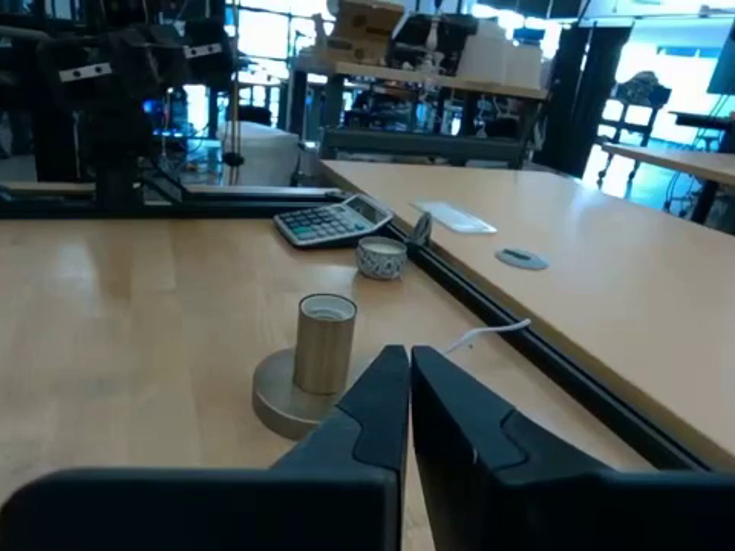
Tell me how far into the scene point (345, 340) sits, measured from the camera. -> About 34.9 cm from the camera.
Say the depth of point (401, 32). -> I'd say 234.4 cm.
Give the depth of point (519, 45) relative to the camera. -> Roughly 246.3 cm.
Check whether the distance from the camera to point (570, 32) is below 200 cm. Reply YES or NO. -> NO
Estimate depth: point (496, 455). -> That's 6.1 cm.
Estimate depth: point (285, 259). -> That's 62.1 cm.
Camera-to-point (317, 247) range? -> 66.9 cm.
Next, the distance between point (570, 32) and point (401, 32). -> Around 332.7 cm, point to point.
